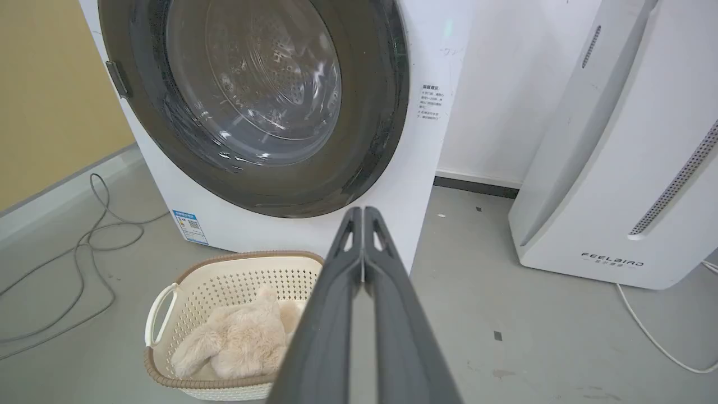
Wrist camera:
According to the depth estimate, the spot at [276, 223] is 23.9 inches from the camera.
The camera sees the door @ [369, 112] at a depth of 14.9 inches.
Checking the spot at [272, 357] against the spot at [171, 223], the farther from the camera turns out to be the spot at [171, 223].
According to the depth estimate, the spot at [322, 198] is 18.8 inches from the camera.
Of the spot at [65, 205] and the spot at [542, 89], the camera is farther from the spot at [65, 205].
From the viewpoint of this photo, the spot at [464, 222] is 35.1 inches away.
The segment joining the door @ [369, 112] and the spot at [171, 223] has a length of 30.7 inches.
